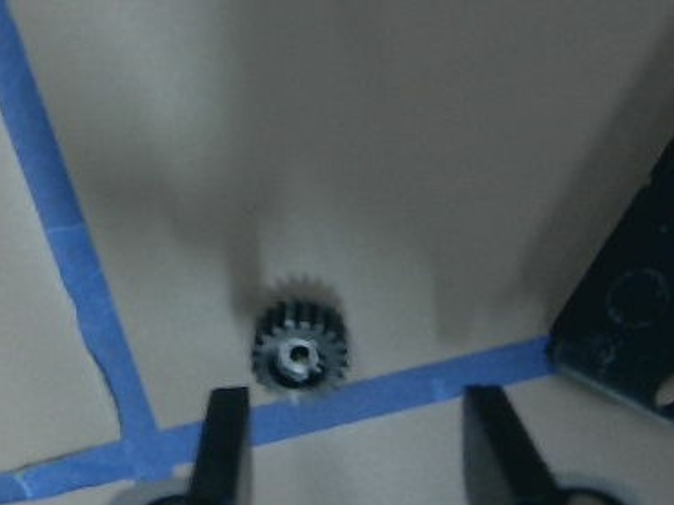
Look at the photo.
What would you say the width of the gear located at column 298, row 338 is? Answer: In reality, the gear located at column 298, row 338 is 0.021 metres wide.
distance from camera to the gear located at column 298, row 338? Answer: From where the picture was taken, the gear located at column 298, row 338 is about 0.185 metres away.
